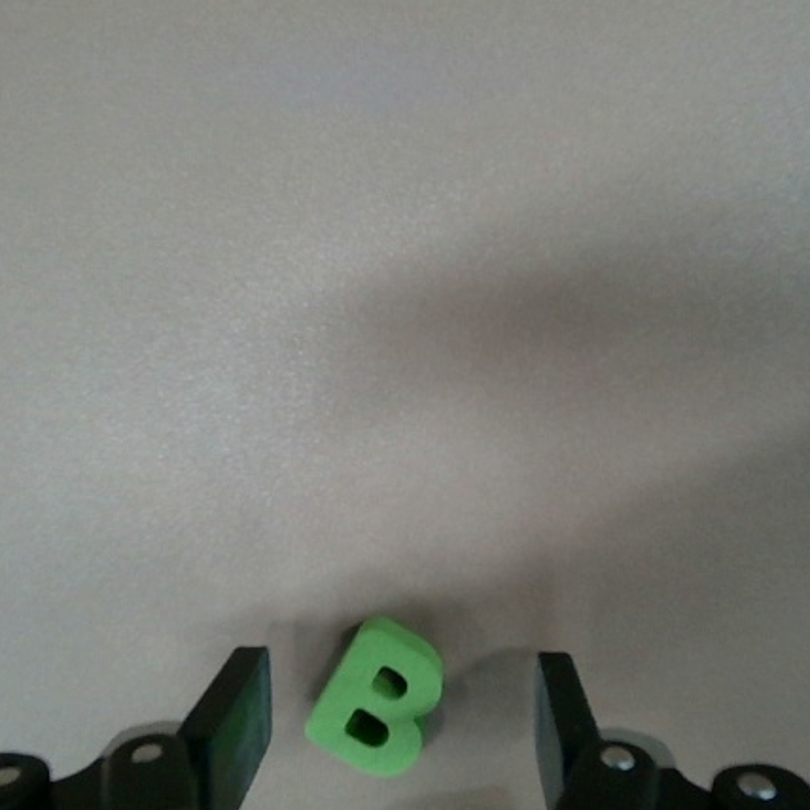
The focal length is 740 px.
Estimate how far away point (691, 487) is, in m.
0.156
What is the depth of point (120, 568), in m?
0.170
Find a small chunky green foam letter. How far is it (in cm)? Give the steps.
Pixel: (379, 695)
Endpoints: (348, 761), (420, 639)
Apparent span = √((420 − 348)² + (761 − 639)²) = 142 px
True span ≈ 3.2 cm
Distance from the camera = focal length × true span ÷ apparent span = 740 × 3.2 ÷ 142 = 16.7 cm
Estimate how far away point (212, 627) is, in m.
0.169
